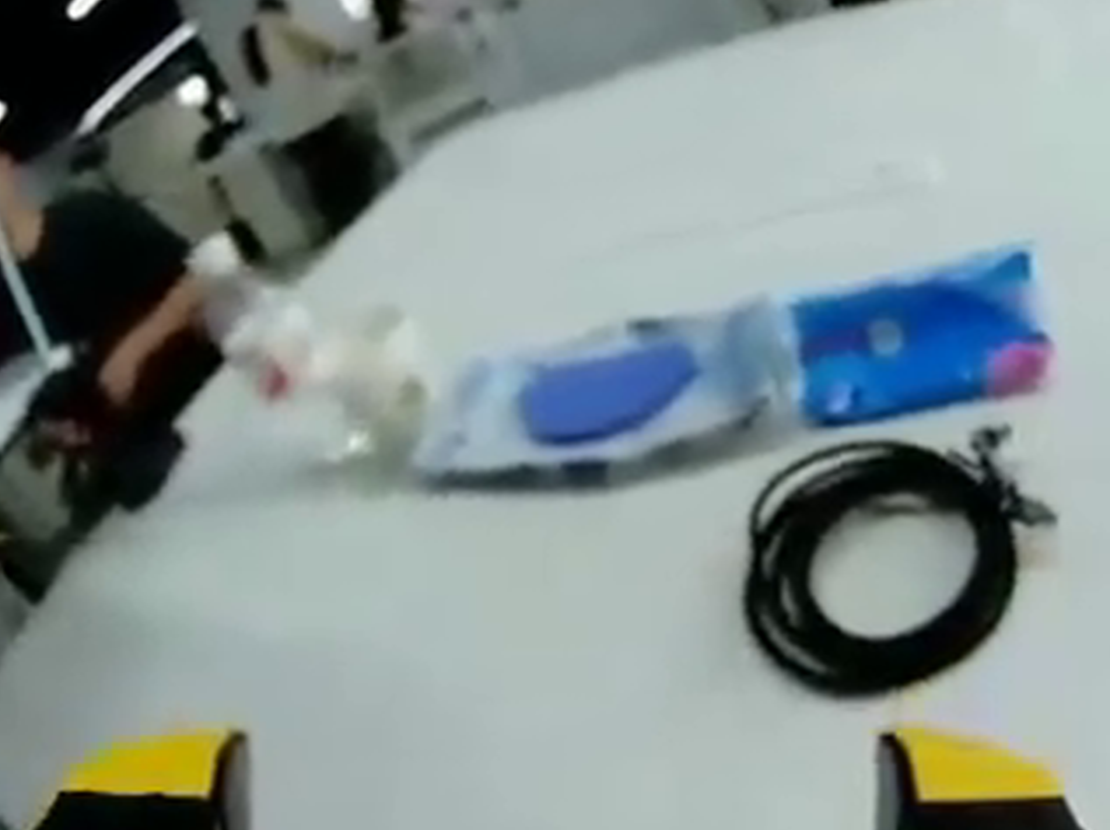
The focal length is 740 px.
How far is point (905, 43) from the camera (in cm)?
71.2
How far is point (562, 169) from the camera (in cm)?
81.5
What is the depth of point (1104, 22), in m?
0.559
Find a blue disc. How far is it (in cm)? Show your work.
Location: (586, 400)
Edge pixels: (520, 416), (693, 374)
Span in pixels = √((693 − 520)² + (416 − 374)²) = 178 px
Actual span ≈ 10.6 cm
Distance = focal length × actual span ÷ span in pixels = 740 × 10.6 ÷ 178 = 44.1 cm
